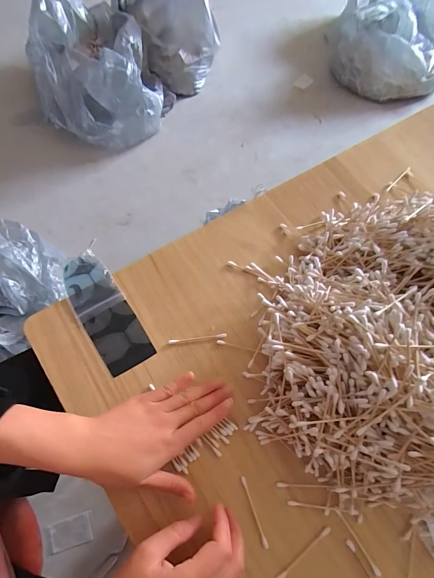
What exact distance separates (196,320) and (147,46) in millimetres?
1351

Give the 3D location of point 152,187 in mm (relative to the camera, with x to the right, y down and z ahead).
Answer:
(-237, -346, 1195)

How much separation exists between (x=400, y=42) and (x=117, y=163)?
3.758 ft

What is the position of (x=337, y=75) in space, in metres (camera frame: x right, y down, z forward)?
(0.493, -0.844, 1.457)

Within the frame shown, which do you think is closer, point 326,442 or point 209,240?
point 326,442

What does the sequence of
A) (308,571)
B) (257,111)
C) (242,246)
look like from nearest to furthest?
(308,571), (242,246), (257,111)

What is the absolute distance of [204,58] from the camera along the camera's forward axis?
1.380m

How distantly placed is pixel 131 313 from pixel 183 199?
0.867m

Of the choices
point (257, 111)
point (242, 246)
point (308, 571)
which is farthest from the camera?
point (257, 111)

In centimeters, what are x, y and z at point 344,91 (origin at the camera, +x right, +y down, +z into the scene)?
(52.5, -78.1, 145.3)

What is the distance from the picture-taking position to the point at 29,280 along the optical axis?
0.743 metres

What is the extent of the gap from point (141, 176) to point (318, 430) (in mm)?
1150

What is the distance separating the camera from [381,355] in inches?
10.91

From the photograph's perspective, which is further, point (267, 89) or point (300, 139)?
point (267, 89)

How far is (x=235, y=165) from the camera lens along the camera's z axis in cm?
124.4

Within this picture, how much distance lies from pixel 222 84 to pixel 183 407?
5.060 feet

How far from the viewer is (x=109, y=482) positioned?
0.838 ft

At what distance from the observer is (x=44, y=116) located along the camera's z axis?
126.4cm

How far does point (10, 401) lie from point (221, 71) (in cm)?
164.6

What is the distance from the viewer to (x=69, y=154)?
1253mm

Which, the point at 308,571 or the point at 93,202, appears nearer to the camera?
the point at 308,571

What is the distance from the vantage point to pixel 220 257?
0.433 meters

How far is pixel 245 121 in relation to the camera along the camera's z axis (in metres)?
1.409
